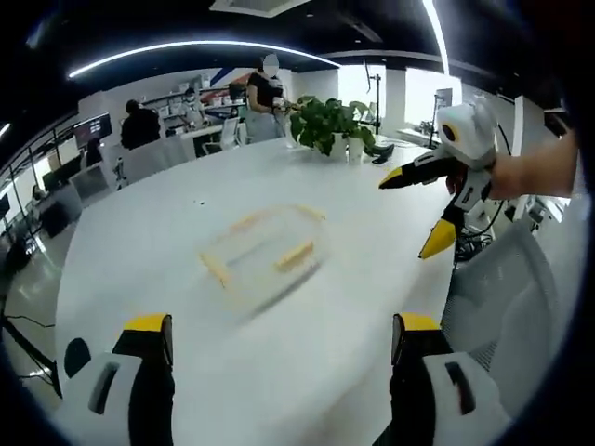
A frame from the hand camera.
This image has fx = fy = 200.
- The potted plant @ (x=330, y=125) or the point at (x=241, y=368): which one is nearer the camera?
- That would be the point at (x=241, y=368).
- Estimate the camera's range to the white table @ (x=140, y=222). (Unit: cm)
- Around 43.3 centimetres.
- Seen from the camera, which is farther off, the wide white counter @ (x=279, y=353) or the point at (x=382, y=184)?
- Looks like the point at (x=382, y=184).
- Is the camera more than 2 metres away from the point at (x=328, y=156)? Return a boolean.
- false
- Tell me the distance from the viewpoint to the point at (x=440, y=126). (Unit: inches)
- About 7.1 inches from the camera.
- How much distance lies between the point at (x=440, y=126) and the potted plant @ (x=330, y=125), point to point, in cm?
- Roughly 57.2 centimetres in a straight line.
